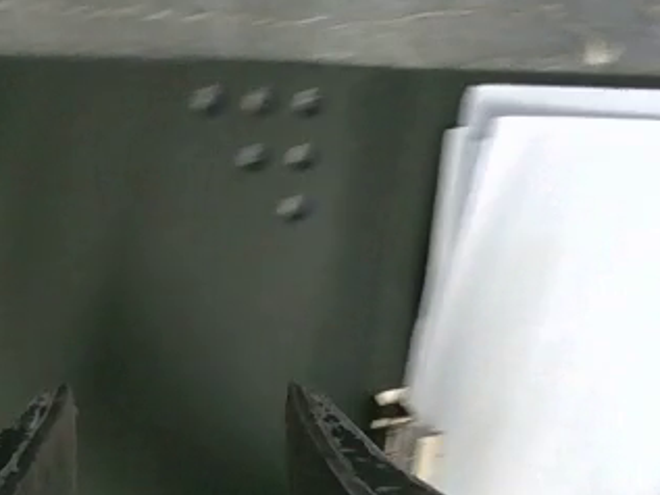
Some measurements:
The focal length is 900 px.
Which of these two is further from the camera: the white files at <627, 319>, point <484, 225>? The white files at <627, 319> is further away.
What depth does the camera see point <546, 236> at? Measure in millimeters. 320 millimeters, roughly.
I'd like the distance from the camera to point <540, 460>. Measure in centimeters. Roughly 36.2 centimeters.
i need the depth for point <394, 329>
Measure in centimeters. It's 29.7 centimeters away.
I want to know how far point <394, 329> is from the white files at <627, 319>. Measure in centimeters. The distance is about 11.1 centimeters.
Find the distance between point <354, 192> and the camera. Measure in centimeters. It's 27.0 centimeters away.
